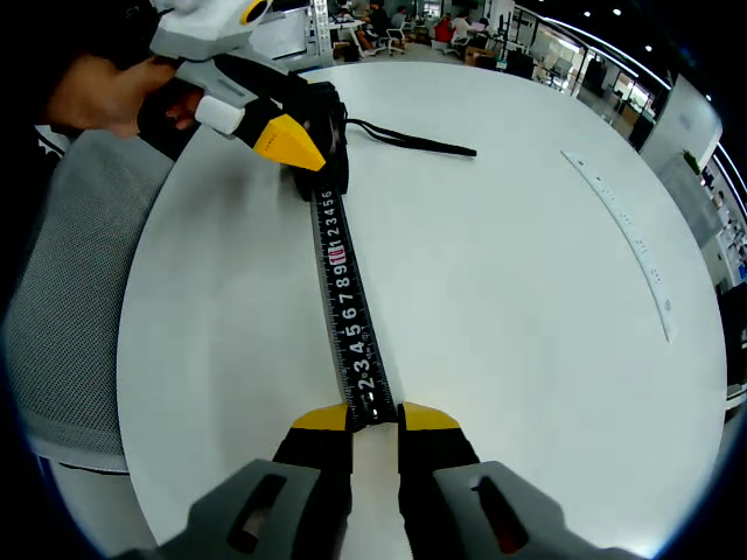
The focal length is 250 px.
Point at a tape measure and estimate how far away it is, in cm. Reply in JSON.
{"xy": [362, 376], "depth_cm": 11.3}
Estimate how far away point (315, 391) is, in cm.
13.1
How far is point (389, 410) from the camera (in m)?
0.107
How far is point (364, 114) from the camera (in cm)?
26.2
